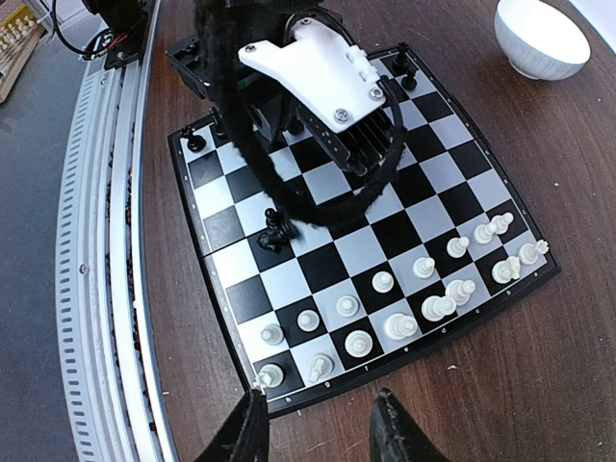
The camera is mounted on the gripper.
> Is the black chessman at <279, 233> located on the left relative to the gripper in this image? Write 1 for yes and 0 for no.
1
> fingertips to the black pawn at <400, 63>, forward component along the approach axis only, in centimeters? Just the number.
27.6
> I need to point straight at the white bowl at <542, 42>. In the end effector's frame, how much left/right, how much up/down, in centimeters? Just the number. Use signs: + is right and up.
(28.2, 18.2)
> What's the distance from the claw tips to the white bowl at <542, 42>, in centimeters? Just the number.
44.8
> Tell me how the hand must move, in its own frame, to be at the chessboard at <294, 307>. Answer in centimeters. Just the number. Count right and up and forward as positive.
(-1.6, -6.4, 13.5)
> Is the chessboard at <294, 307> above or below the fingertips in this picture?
above
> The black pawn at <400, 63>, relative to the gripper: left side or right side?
right
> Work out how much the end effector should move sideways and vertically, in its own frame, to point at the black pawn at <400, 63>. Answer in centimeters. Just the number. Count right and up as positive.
(8.7, 12.3)
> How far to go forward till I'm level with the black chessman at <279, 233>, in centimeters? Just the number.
16.4
